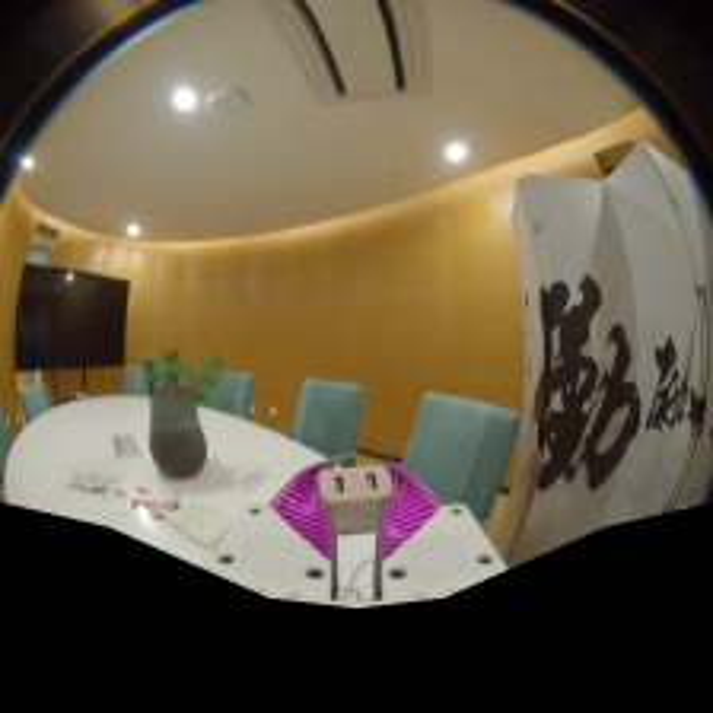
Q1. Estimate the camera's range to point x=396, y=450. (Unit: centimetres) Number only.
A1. 266.8

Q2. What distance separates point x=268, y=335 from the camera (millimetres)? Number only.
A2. 3439

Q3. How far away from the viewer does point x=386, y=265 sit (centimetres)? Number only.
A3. 271.8

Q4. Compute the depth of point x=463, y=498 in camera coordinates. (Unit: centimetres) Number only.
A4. 81.0

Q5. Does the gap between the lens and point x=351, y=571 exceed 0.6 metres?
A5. No

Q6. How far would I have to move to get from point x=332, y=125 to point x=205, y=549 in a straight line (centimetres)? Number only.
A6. 226.2

